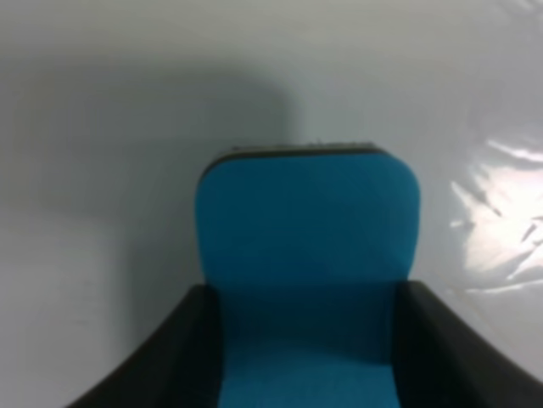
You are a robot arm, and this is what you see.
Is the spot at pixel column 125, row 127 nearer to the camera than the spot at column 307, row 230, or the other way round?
spot at column 307, row 230
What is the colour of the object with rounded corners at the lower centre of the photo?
Blue
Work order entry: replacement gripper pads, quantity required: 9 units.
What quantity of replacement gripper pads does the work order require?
9 units
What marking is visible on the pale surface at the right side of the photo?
A bright, glossy reflection
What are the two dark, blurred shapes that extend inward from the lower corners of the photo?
Gripper fingers
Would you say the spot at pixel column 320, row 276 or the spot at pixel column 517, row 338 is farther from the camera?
spot at pixel column 517, row 338
